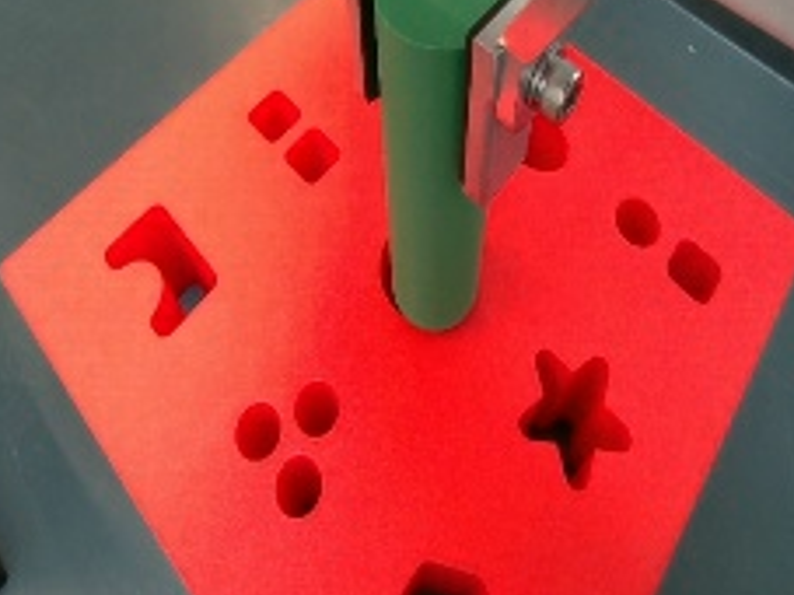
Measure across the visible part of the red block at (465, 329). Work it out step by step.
True size ≈ 23.1 cm
Edge pixels: (182, 578), (684, 137)
Apparent size = √((684 − 182)² + (578 − 137)²) = 668 px
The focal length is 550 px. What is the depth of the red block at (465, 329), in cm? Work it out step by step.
Distance = focal length × true size / apparent size = 550 × 23.1 / 668 = 19.0 cm
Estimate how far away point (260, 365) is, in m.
0.191
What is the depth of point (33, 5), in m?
0.334
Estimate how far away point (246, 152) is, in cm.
23.0
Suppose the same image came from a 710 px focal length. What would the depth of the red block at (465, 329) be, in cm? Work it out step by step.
Distance = focal length × true size / apparent size = 710 × 23.1 / 668 = 24.6 cm
